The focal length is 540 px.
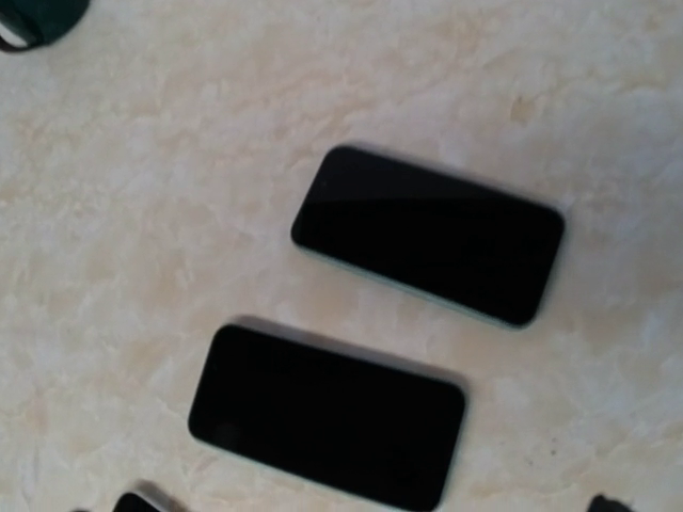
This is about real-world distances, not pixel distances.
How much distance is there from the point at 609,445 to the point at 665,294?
8.4 cm

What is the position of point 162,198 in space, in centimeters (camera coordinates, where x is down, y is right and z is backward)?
(-3.9, -11.9, -36.4)

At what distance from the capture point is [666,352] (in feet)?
0.83

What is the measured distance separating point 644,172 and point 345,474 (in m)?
0.23

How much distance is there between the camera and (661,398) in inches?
9.68

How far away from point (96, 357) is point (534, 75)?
336mm

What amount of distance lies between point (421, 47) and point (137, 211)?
22.5cm

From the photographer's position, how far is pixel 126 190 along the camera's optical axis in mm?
376

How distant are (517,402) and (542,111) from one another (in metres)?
0.17

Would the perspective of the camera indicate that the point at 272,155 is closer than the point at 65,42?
Yes

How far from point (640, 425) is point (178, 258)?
286 millimetres

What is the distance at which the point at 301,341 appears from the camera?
30.6 cm

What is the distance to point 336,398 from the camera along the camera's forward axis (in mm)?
282

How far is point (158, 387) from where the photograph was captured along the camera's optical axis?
1.049 ft

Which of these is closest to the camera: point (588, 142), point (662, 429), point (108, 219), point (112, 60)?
point (662, 429)

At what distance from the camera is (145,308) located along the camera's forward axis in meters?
0.34

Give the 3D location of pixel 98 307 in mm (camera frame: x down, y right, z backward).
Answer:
(35, -161, -350)

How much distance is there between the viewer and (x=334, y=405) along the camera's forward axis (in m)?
0.28

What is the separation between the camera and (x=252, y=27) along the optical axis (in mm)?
397

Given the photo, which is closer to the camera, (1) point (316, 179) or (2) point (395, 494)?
(2) point (395, 494)

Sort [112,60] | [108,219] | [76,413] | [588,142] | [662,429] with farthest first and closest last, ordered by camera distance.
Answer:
[112,60] > [108,219] > [76,413] > [588,142] > [662,429]

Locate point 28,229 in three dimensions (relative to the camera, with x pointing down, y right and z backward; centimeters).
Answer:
(-2.1, -24.1, -39.2)

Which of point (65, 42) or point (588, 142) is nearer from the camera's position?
point (588, 142)
